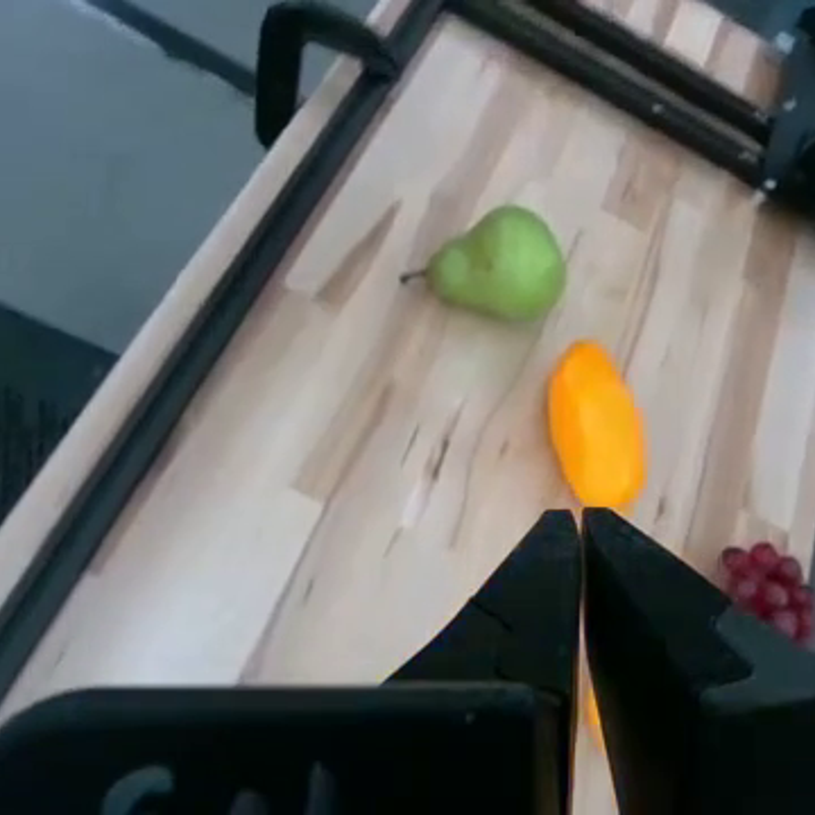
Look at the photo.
Question: Can I get the width of the green pear near (503, 263)?
a) 120 millimetres
b) 77 millimetres
c) 49 millimetres
Answer: b

Question: What is the distance between the camera and the green pear near (503, 263)?
a) 954 millimetres
b) 1954 millimetres
c) 466 millimetres
d) 4001 millimetres
Answer: c

Question: What's the distance to the orange fruit near (596, 424) from the camera position?
a) 653 millimetres
b) 460 millimetres
Answer: b

